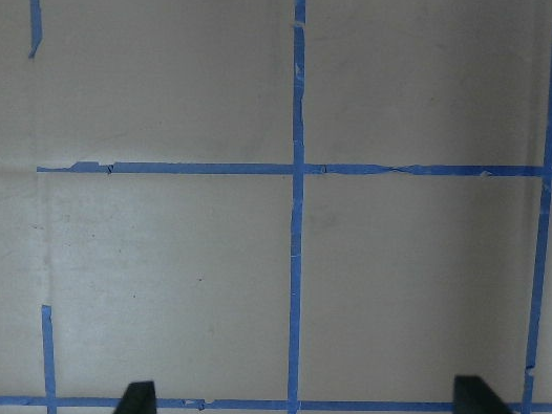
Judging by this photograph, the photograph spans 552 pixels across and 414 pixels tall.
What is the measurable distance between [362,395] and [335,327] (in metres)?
0.078

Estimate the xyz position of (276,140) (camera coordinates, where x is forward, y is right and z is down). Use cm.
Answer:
(46.3, 0.0, -6.3)

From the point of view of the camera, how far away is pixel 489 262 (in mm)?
480

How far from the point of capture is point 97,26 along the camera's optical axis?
44.8 centimetres

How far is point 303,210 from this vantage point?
1.544 ft

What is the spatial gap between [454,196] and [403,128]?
83 mm

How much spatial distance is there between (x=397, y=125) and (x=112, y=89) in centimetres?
26.8

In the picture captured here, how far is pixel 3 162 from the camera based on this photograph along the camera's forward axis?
18.13 inches

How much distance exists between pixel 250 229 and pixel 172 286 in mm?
96

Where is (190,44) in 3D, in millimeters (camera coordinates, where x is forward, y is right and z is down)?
(451, -79, -150)

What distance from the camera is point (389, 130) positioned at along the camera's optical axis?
0.463 metres

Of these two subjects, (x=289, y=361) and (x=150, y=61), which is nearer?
(x=150, y=61)

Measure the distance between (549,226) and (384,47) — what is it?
235 millimetres

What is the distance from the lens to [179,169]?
0.464 m

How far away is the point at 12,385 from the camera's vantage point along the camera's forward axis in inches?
19.16

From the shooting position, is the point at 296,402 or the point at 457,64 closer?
the point at 457,64

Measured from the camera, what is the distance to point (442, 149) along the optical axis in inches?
18.36

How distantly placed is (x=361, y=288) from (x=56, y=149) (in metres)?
0.323

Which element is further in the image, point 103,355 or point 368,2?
point 103,355

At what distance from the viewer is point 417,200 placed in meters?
0.472

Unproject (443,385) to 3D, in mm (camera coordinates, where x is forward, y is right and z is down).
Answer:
(494, 169, 180)
